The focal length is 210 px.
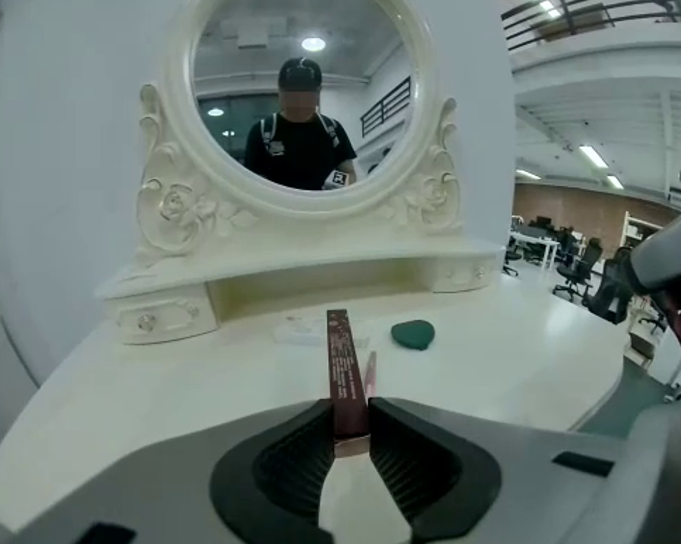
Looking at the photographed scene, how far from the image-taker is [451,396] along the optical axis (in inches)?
6.43

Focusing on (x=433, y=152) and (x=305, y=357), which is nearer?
(x=305, y=357)

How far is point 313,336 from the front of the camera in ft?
0.832

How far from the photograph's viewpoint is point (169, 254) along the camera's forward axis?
1.092 ft

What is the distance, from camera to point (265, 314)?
331mm

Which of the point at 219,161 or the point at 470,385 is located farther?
the point at 219,161

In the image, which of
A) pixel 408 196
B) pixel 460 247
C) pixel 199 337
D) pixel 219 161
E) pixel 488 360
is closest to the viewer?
pixel 488 360

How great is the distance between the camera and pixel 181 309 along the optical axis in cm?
25.2

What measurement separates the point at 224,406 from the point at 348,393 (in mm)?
140

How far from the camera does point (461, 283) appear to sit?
0.391 metres

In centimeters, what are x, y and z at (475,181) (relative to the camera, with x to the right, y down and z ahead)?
(34.6, -24.4, 48.5)

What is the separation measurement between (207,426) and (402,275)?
0.434m

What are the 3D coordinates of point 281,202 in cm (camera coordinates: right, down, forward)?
(-10.3, -12.4, 36.4)

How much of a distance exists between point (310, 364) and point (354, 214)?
0.971 feet

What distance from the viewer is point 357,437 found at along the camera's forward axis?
8.5 centimetres

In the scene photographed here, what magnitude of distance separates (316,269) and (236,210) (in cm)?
18.5

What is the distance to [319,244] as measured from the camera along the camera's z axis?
404 mm
